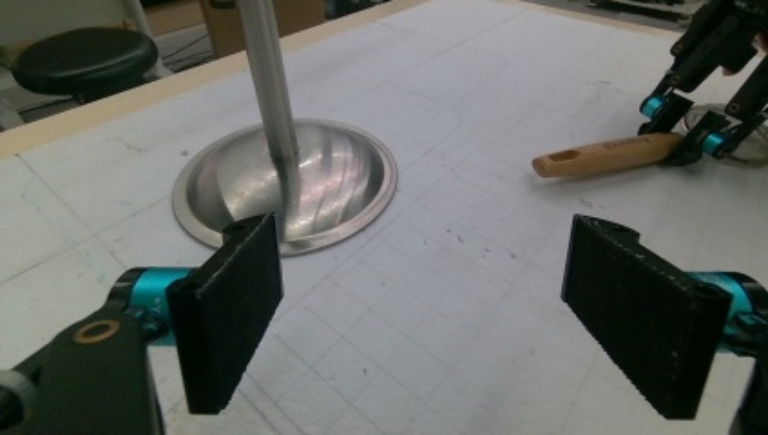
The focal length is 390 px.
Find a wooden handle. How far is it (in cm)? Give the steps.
Pixel: (627, 153)
Edges: (605, 141), (611, 172)
Size in the image = √((611 - 605)² + (172 - 141)²) = 32 px
True size ≈ 2.1 cm
Depth = focal length × true size / size in the image = 390 × 2.1 / 32 = 25.6 cm
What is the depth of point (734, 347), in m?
0.069
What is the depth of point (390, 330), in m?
0.186
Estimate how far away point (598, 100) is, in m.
0.360
